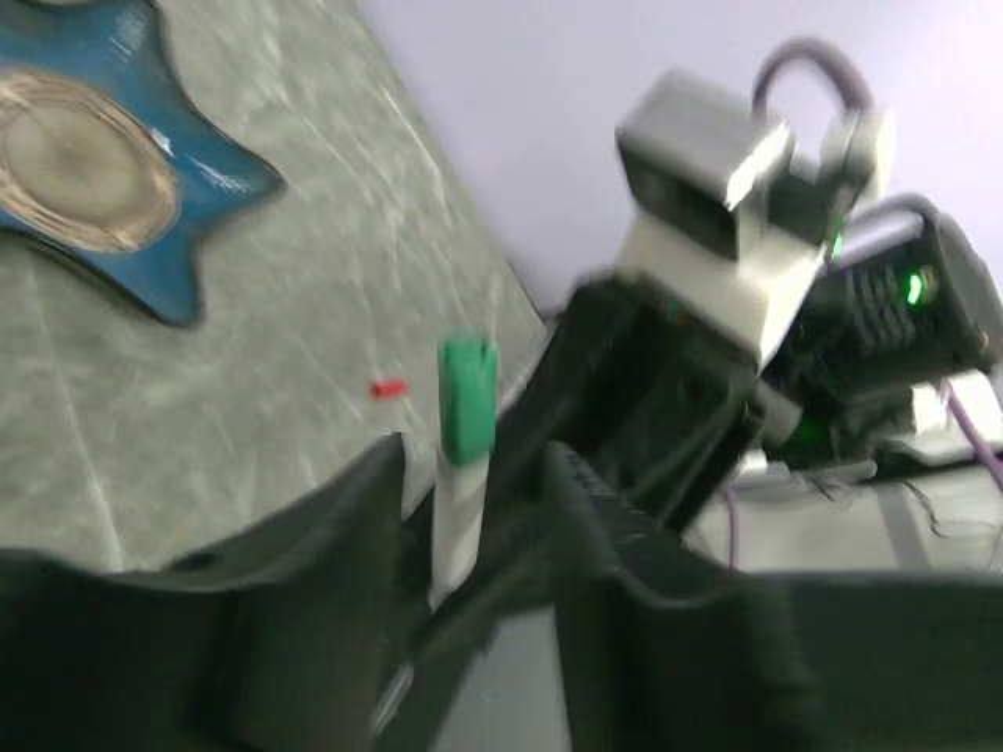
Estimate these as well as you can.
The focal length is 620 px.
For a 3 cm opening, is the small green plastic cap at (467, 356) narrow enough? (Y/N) Y
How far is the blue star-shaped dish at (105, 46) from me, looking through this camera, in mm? It's 362 mm away.
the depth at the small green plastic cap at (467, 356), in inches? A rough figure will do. Roughly 5 in.
